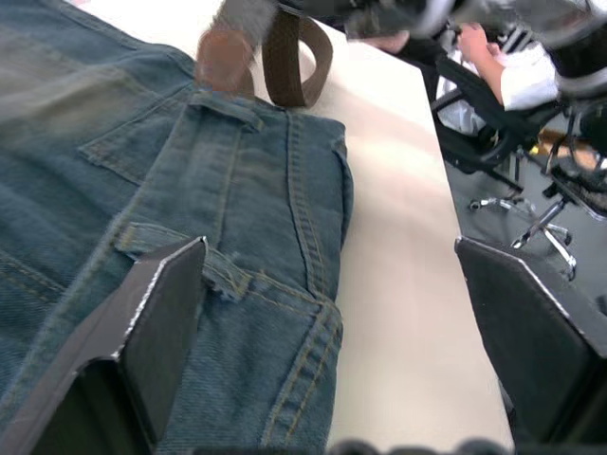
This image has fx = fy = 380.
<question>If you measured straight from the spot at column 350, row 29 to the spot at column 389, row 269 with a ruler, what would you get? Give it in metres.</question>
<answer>0.150</answer>
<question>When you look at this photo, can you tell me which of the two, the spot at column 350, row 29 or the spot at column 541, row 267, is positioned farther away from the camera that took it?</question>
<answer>spot at column 350, row 29</answer>
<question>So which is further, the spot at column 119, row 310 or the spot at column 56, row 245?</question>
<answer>spot at column 56, row 245</answer>
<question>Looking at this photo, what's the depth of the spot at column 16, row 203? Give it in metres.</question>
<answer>0.164</answer>
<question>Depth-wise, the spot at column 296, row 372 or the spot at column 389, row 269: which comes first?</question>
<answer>spot at column 296, row 372</answer>
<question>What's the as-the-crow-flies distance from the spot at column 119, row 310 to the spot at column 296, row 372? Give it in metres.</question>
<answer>0.091</answer>
